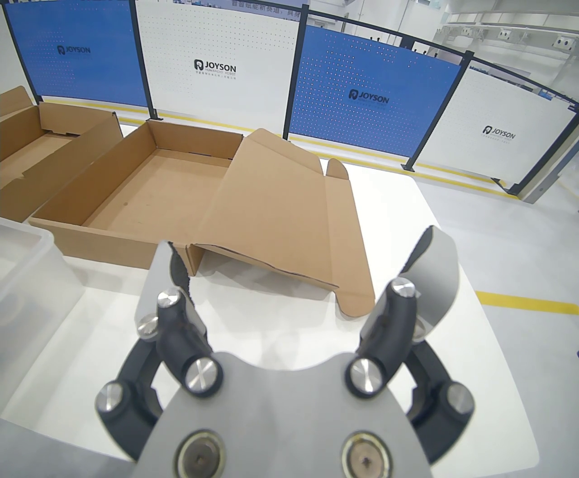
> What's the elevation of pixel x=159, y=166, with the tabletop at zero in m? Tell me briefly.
Its height is 0.00 m.
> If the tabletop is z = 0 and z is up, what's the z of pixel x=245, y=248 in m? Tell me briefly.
It's 0.06 m up.
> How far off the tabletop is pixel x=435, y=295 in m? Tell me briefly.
It's 0.21 m up.
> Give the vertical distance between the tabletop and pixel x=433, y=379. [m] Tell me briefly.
Its height is 0.21 m.
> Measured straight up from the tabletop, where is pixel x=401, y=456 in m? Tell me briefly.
Its height is 0.22 m.
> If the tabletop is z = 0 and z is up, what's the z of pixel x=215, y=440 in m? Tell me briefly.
Its height is 0.21 m.
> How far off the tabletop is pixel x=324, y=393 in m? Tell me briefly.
Its height is 0.22 m.
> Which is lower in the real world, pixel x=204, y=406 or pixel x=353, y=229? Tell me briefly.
Pixel x=353, y=229 is lower.
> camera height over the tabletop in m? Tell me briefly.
The camera is at 0.28 m.
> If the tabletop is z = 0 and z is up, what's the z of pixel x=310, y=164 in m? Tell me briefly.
It's 0.02 m up.
